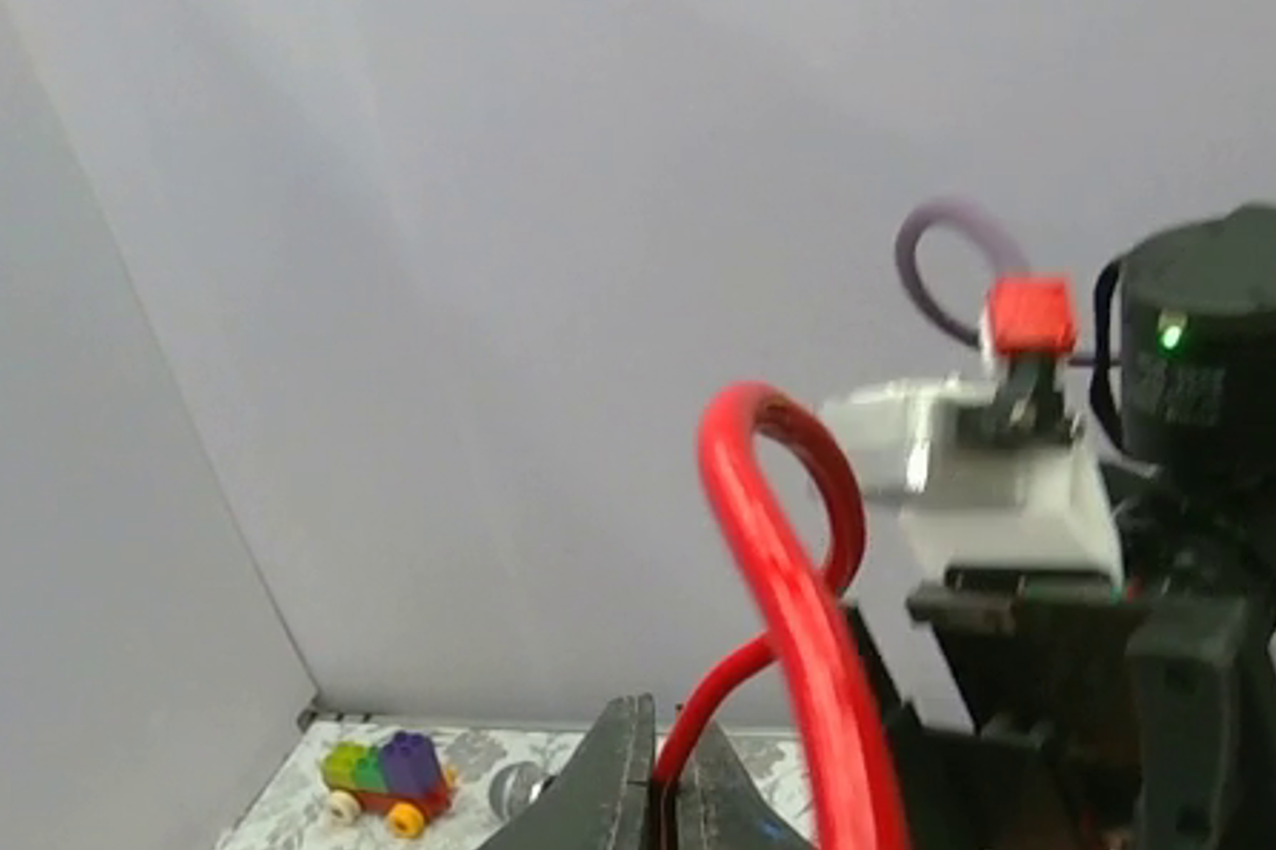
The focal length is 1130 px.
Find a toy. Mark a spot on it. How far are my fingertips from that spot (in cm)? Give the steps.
Where the fingertips would meet: pixel (665, 733), depth ~ 14.9 cm
Toy: pixel (396, 779), depth ~ 87.4 cm
Ahead = object depth - fingertip depth = 87.4 - 14.9 = 72.5 cm
Right of the fingertips ~ -21.6 cm
Down from the fingertips ~ 12.4 cm
Distance = sqrt(ahead**2 + right**2 + down**2) = sqrt(72.5**2 + (-21.6)**2 + 12.4**2) = 76.7 cm
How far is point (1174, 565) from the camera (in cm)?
30.5
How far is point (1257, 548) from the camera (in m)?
0.31
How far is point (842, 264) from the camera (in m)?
0.71
